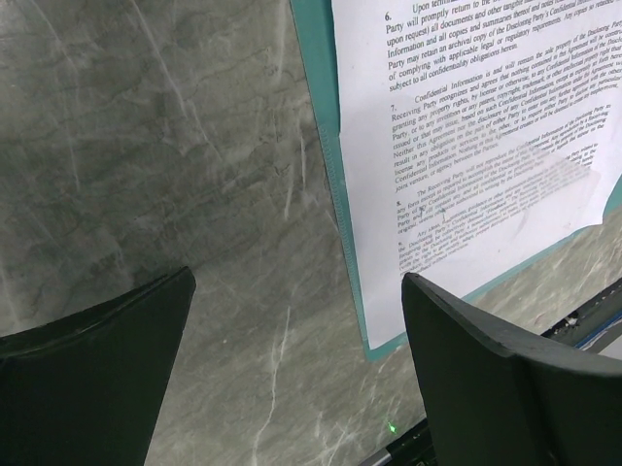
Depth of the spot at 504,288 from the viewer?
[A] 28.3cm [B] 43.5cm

A

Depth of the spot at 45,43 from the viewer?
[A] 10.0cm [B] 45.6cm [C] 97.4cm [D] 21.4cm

A

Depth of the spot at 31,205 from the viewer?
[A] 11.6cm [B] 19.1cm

A

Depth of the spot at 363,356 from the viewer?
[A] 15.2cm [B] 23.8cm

B

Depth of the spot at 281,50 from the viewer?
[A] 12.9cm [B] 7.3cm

A

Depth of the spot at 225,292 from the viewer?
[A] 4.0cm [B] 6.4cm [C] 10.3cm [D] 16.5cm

D

